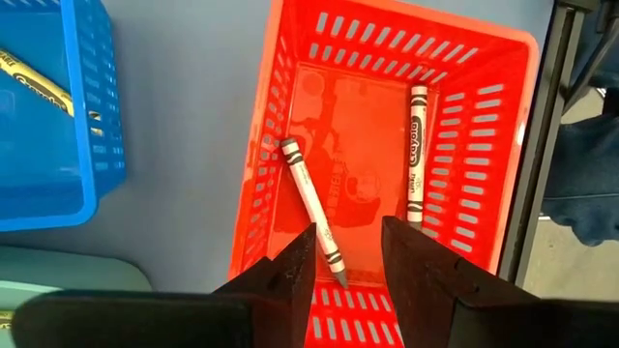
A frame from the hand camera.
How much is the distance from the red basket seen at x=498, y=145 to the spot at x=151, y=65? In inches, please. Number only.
7.1

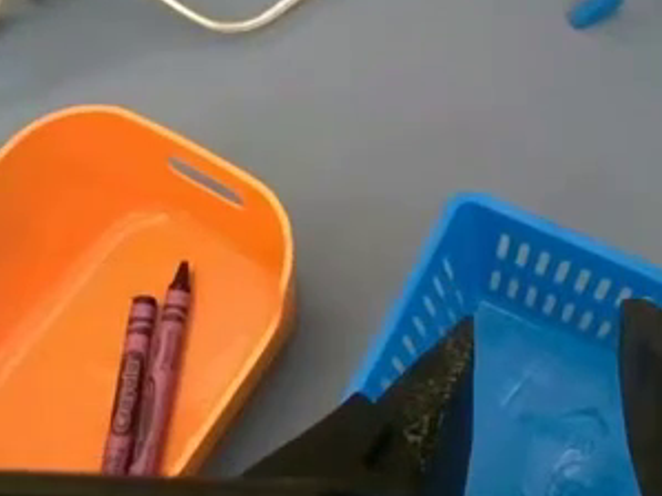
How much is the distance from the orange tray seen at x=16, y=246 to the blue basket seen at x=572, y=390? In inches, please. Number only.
7.8

